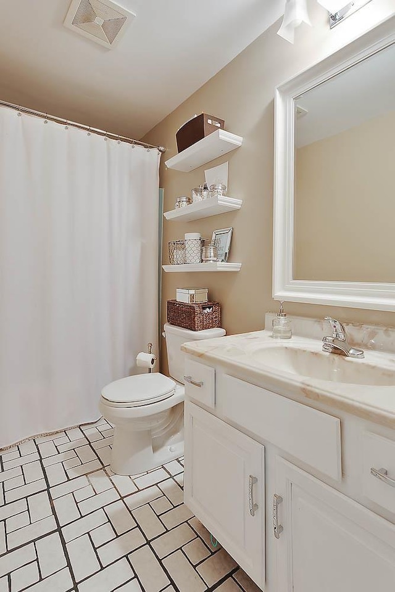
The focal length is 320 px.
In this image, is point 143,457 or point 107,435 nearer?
point 143,457

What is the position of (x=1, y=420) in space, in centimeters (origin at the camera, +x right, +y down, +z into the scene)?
(-118, 75, 192)

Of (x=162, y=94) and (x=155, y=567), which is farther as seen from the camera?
(x=162, y=94)

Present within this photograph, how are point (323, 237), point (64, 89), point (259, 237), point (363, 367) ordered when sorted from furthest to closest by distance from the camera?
1. point (64, 89)
2. point (259, 237)
3. point (323, 237)
4. point (363, 367)

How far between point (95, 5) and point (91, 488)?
7.34 feet

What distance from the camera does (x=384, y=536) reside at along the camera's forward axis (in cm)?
63

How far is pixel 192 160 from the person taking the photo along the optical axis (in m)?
1.93

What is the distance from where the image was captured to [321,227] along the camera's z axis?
133cm

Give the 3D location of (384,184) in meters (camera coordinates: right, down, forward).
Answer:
(0.66, -0.39, 1.12)

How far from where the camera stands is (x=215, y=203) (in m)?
1.64

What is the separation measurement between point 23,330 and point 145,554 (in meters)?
1.40

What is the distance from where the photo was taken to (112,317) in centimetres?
228

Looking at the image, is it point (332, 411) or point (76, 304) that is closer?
point (332, 411)

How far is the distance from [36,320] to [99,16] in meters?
1.65

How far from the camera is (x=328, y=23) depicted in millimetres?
1274

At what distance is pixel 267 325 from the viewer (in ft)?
5.05

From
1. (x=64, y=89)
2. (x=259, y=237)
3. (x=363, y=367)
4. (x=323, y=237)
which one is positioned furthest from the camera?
(x=64, y=89)

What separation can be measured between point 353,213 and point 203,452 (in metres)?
1.05

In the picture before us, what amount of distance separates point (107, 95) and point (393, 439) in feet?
7.89

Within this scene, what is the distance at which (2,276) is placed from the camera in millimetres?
1895

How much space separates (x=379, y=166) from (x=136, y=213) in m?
1.66

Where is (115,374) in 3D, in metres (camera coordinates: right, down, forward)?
(-0.60, 0.57, 2.30)

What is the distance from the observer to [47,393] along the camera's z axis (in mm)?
2068
